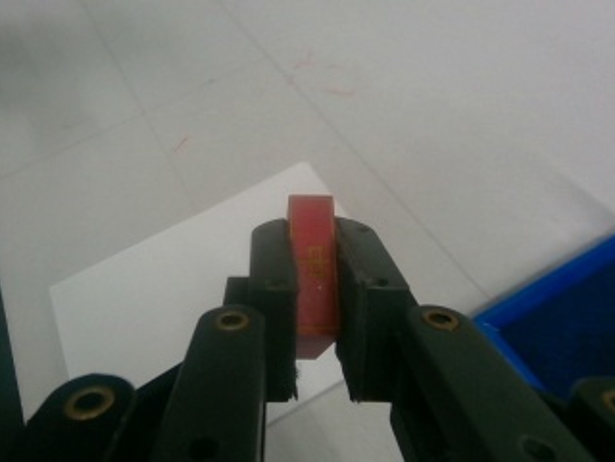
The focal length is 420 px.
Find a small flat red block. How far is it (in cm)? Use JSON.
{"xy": [312, 268], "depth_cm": 9.6}
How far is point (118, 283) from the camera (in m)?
0.205
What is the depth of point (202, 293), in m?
0.197
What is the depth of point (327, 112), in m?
0.249
